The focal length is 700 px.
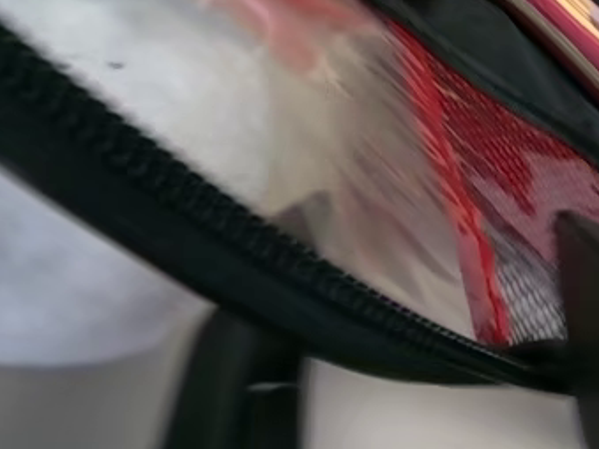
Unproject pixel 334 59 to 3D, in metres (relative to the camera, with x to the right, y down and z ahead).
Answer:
(0.010, -0.046, 0.192)

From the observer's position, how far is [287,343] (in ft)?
0.316

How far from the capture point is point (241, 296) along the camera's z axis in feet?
0.308

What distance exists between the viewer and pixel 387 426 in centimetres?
17.7

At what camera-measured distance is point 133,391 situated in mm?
156

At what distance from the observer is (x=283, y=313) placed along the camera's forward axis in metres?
0.096

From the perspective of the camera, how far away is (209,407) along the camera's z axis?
0.273 ft

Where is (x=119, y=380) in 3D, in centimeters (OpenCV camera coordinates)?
(-3.8, 3.3, 15.6)

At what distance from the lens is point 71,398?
0.155m

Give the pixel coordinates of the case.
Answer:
[257, 151]

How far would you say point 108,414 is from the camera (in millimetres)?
155
